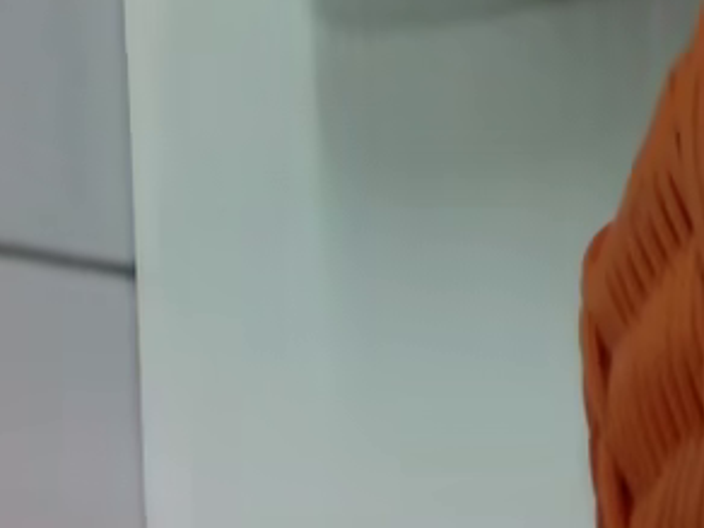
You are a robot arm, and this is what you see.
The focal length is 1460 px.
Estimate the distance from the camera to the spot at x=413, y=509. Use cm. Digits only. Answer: 44.3
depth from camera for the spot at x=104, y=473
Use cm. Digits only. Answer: 48.2
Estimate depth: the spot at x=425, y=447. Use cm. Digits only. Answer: 44.3
